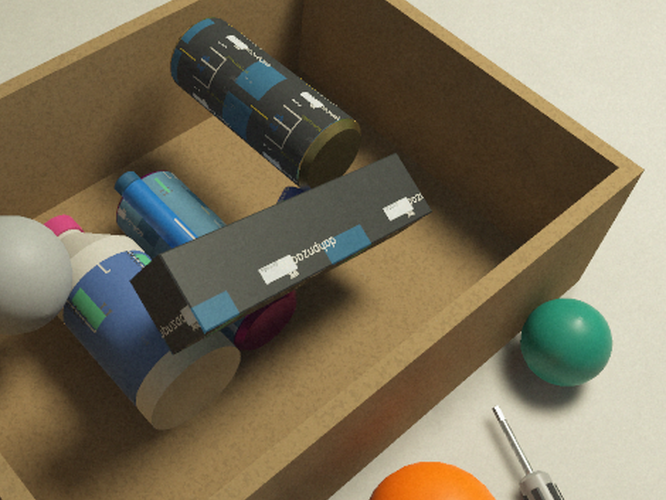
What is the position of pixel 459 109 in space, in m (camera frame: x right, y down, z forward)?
(0.088, -0.098, 0.618)

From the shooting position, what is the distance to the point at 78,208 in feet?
2.055

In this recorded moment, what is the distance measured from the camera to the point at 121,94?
0.600 m

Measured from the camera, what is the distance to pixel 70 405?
1.754 ft

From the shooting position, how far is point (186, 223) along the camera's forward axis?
56.2cm

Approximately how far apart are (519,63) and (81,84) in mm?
390

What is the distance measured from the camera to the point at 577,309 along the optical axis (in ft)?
1.816

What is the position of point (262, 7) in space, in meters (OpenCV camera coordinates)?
(-0.052, -0.180, 0.653)

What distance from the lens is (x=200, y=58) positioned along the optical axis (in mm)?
556

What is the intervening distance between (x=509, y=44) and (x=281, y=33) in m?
0.219

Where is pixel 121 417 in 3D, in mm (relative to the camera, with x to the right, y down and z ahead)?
(-132, 104, 534)

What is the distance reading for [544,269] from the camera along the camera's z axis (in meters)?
0.527

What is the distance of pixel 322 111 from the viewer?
0.524 metres

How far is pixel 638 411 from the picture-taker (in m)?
0.579
